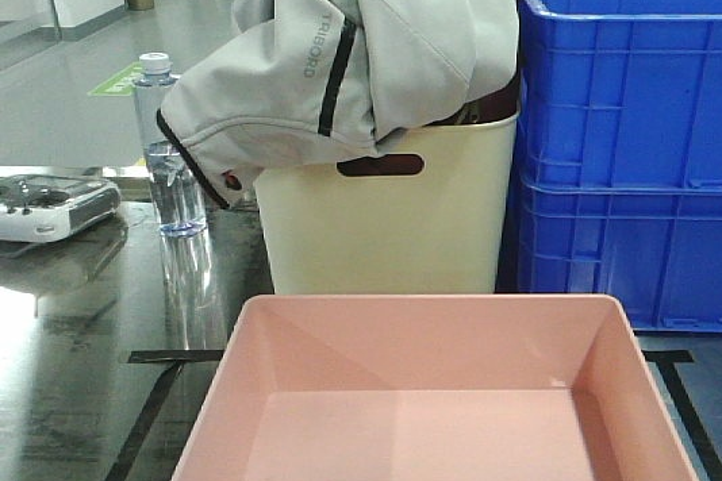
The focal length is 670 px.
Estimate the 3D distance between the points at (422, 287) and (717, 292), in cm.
30.1
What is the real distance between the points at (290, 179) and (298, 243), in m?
0.068
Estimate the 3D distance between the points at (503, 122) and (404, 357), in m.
0.231
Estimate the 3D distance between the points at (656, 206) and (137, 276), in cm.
59.8
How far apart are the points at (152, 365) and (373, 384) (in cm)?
22.8
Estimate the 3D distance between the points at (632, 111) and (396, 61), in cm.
23.6
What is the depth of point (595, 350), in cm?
59.4
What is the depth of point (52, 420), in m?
0.586
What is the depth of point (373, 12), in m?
0.456
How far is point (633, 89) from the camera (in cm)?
58.1
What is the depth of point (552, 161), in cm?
61.2
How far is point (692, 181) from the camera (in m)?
0.618
